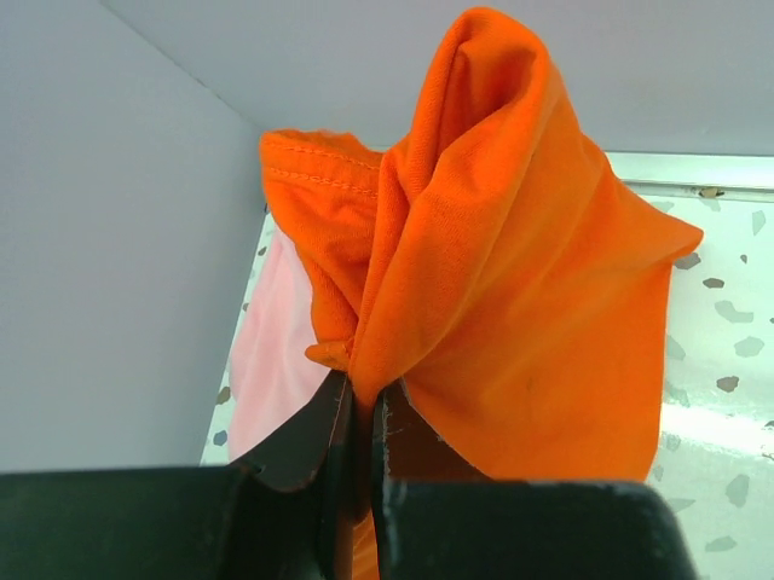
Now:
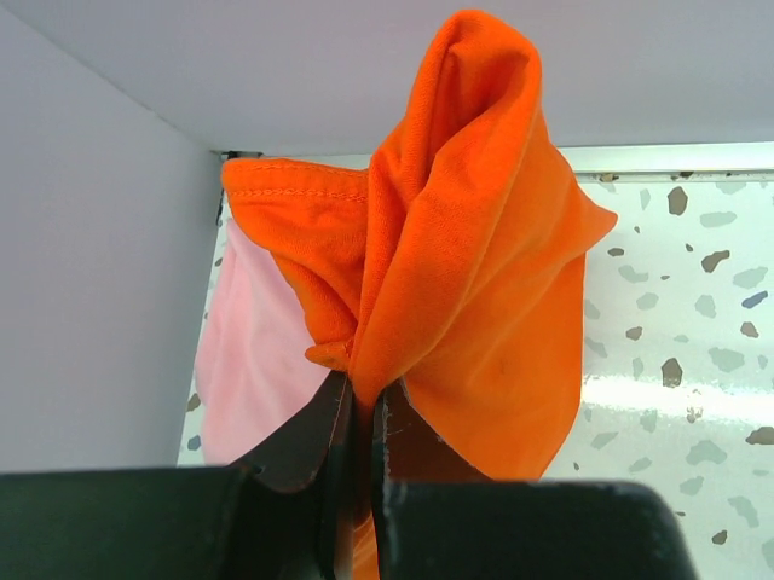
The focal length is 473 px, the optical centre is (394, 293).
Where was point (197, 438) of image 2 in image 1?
[224, 432]
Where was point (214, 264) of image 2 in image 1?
[258, 252]
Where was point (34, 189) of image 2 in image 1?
[79, 162]
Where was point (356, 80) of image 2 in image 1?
[423, 62]
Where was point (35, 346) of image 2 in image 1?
[68, 324]
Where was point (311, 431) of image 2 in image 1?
on the gripper
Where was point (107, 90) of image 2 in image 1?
[162, 63]
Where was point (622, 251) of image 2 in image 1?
[721, 283]
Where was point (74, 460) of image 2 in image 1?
[99, 443]
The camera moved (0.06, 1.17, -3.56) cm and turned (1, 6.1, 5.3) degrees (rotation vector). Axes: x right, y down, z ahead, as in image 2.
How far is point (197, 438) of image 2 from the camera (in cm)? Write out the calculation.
Same point in image 1: (224, 432)
Lens distortion: small
Without the rotation = (224, 432) rotated by (-1, -6.1, -5.3) degrees = (179, 466)
Disparity in y = 466 - 438 = 28 px
Pixels from centre = 466 - 293 = 173 px
Depth = (focal length * move down - pixels from centre * move ahead) / disparity = (473 * 1.17 - 173 * (-3.56)) / 28 = (553.41 - (-615.88)) / 28 = 1169.29 / 28 = 41.8 cm
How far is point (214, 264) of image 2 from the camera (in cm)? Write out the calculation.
Same point in image 1: (258, 252)
Lens distortion: small
Without the rotation = (258, 252) rotated by (-1, -6.1, -5.3) degrees = (199, 274)
Disparity in x = 199 - 214 = -15 px
Pixels from centre = 199 - 394 = -195 px
Depth = (focal length * move right - pixels from centre * move ahead) / disparity = (473 * 0.06 - (-195) * (-3.56)) / (-15) = (28.38 - 694.2) / (-15) = -665.82 / (-15) = 44.4 cm
